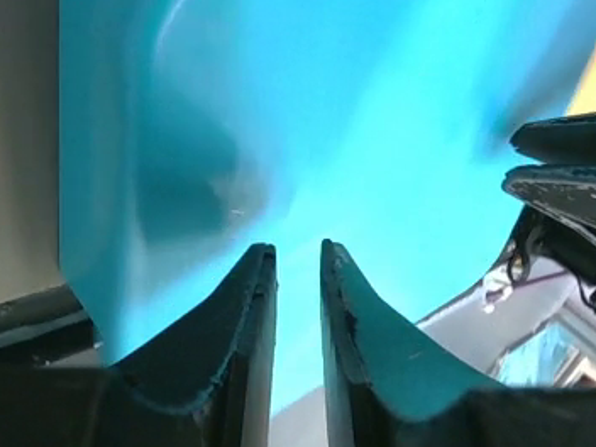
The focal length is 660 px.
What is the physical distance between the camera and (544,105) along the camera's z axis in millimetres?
222

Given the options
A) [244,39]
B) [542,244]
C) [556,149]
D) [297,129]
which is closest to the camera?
[244,39]

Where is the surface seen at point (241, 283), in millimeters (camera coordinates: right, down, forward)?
(-10, 10, 118)

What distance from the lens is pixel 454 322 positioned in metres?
0.597

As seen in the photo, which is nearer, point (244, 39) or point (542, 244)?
point (244, 39)

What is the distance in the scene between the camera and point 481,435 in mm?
33

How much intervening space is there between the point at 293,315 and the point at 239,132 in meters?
0.078

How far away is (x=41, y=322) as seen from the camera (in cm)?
23.9

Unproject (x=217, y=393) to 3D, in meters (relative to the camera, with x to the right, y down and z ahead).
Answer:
(-0.008, 0.017, 0.069)

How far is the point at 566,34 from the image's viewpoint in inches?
7.80

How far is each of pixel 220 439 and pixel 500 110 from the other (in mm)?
165

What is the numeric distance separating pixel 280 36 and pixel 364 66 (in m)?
0.029

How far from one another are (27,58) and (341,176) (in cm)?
8.4

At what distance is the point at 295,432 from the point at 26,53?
394 mm

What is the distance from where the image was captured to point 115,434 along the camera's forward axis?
40 mm

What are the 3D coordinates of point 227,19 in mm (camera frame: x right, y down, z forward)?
(-12, -34, 107)

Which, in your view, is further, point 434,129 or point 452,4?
point 434,129

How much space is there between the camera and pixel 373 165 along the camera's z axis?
169 millimetres

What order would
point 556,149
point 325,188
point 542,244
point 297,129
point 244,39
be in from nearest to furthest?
1. point 244,39
2. point 297,129
3. point 325,188
4. point 556,149
5. point 542,244

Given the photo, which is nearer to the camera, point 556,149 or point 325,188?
point 325,188

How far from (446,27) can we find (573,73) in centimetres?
9.2

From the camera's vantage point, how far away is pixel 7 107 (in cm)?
16.9

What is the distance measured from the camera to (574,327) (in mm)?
919
